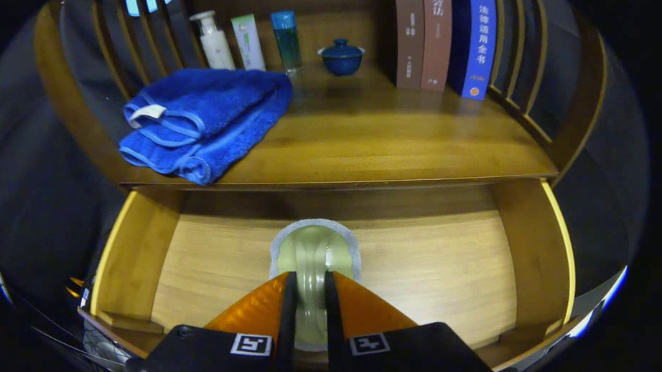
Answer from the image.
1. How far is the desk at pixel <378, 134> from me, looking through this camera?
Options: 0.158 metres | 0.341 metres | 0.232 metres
0.232 metres
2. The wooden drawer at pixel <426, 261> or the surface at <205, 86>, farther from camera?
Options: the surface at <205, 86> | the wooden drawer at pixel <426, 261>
the wooden drawer at pixel <426, 261>
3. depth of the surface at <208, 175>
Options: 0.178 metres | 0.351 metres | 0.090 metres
0.178 metres
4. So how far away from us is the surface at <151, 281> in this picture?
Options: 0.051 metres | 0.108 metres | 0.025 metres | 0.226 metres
0.226 metres
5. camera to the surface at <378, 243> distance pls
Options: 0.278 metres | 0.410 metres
0.278 metres
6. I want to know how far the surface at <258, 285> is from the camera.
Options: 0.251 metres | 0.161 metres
0.251 metres
